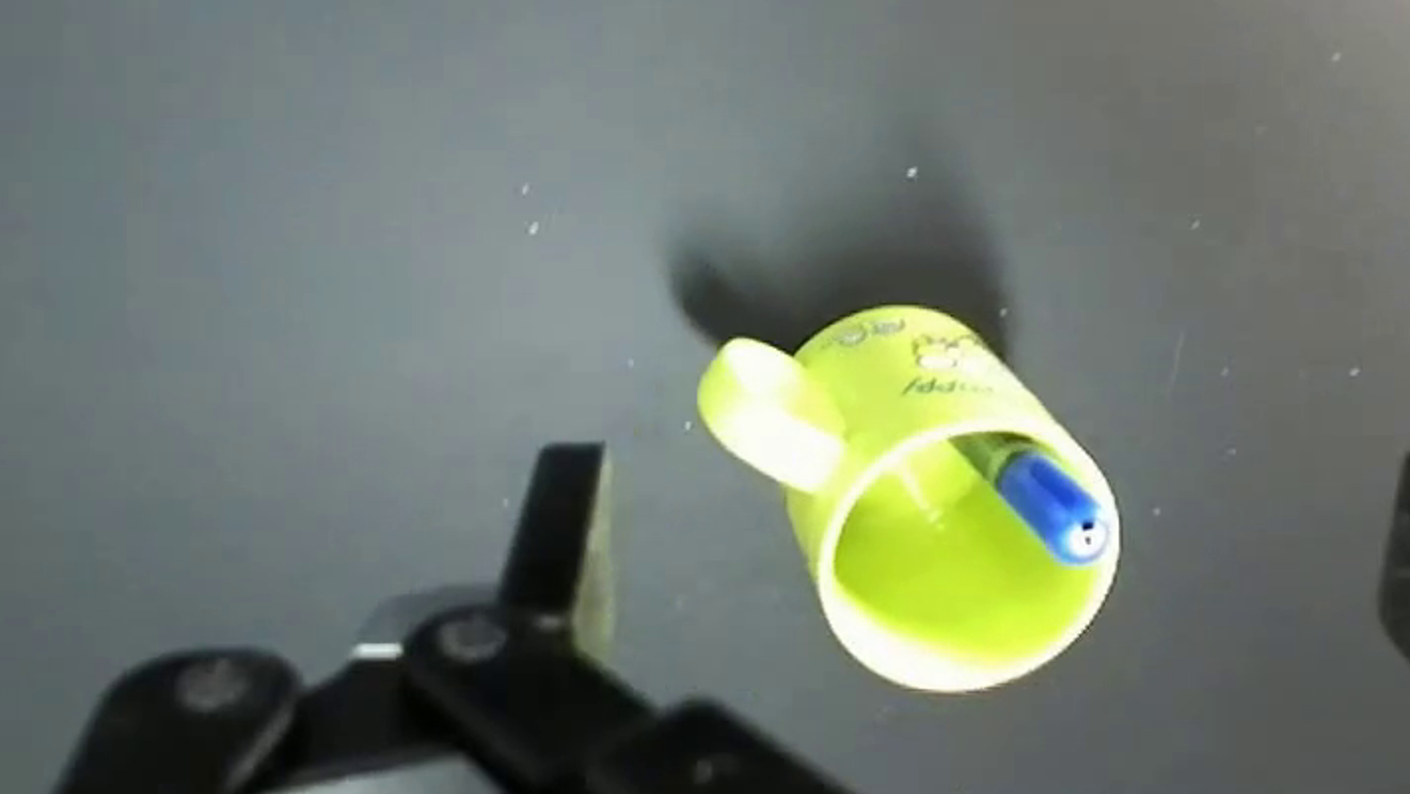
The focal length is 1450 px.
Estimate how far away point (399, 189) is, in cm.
43.6
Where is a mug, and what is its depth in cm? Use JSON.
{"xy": [953, 598], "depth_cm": 44.7}
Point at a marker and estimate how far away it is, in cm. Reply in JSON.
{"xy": [1040, 490], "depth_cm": 37.2}
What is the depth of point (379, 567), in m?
0.482
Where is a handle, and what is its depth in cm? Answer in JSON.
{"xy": [769, 406], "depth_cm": 40.4}
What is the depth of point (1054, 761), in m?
0.558
